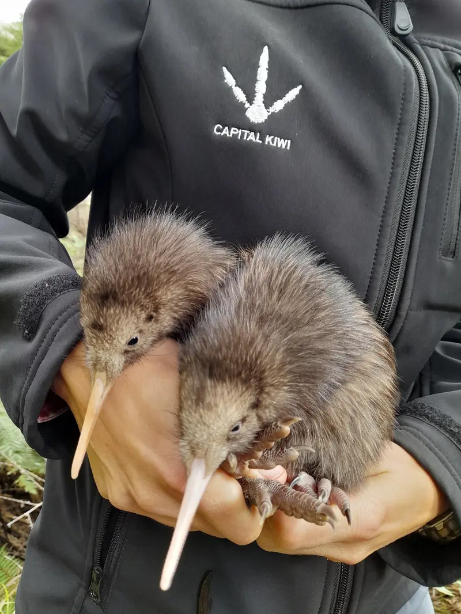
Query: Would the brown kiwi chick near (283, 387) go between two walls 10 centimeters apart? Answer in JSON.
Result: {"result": false}
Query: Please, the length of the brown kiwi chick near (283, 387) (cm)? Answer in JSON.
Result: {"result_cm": 24.4}
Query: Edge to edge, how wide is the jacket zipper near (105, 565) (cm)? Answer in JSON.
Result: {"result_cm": 1.4}
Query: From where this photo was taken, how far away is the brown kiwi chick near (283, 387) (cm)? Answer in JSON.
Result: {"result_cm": 37.8}
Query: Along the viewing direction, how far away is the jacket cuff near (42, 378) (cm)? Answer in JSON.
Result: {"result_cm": 37.0}
